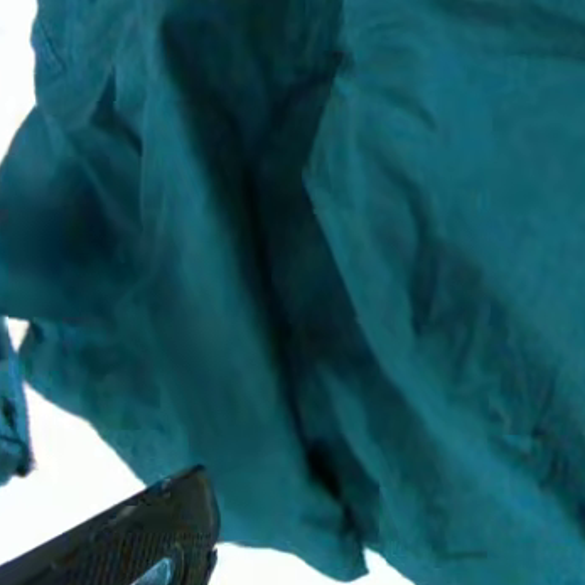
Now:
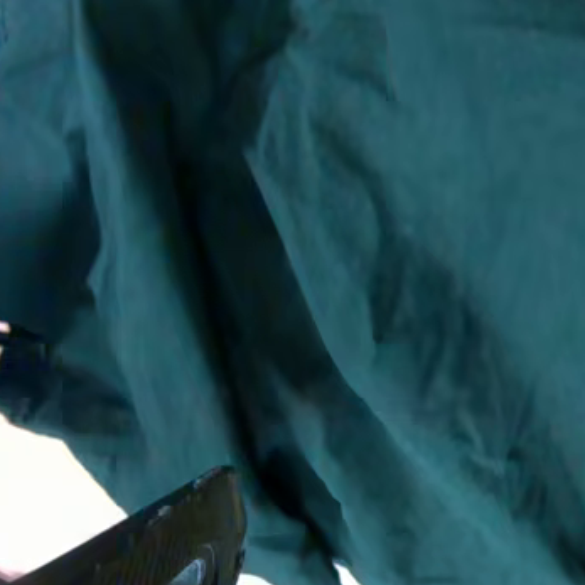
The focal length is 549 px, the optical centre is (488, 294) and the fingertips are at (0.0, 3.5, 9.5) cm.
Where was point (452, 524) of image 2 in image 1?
[482, 500]
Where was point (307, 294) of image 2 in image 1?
[352, 291]
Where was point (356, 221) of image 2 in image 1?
[397, 226]
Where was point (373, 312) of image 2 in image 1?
[412, 307]
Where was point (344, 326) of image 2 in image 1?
[386, 320]
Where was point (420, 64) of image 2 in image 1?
[450, 91]
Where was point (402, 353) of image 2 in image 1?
[437, 343]
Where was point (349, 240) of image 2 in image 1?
[391, 242]
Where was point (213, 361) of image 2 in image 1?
[272, 354]
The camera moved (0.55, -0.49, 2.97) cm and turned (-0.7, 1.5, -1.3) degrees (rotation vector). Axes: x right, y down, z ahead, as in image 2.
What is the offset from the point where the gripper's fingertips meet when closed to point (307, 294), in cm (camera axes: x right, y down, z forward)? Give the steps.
In image 1: (352, 291)
Lens distortion: small
With the camera's turn undone = (352, 291) rotated by (0.7, -1.5, 1.3) degrees = (337, 281)
Parallax in x = 337 - 307 = 30 px
Pixels from centre = 337 - 488 = -151 px
Depth = (focal length * move right - pixels from centre * move ahead) / parallax = (549 * 0.55 - (-151) * 2.97) / 30 = (301.95 - (-448.47)) / 30 = 750.42 / 30 = 25.0 cm
Right of the camera = (x - centre x) * depth / focal length = (307 - 488) * 25.0 / 549 = -8.2 cm
Down from the camera = (y - centre y) * depth / focal length = (294 - 294) * 25.0 / 549 = 0.0 cm
Offset = (right, down, depth) - fingertips = (-8.2, 0.0, 25.0) - (0.0, 3.5, 9.5) = (-8.2, -3.5, 15.5) cm
Between the fingers? no
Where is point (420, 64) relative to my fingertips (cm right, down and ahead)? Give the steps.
In image 1: (450, 91)
Lens distortion: small
With the camera's turn undone = (450, 91) rotated by (0.7, -1.5, 1.3) degrees = (440, 82)
Parallax in x = 440 - 420 = 20 px
Pixels from centre = 440 - 488 = -48 px
Depth = (focal length * move right - pixels from centre * move ahead) / parallax = (549 * 0.55 - (-48) * 2.97) / 20 = (301.95 - (-142.56)) / 20 = 444.51 / 20 = 22.2 cm
Right of the camera = (x - centre x) * depth / focal length = (420 - 488) * 22.2 / 549 = -2.7 cm
Down from the camera = (y - centre y) * depth / focal length = (64 - 294) * 22.2 / 549 = -9.3 cm
Offset = (right, down, depth) - fingertips = (-2.7, -9.3, 22.2) - (0.0, 3.5, 9.5) = (-2.7, -12.8, 12.7) cm
Between the fingers? no
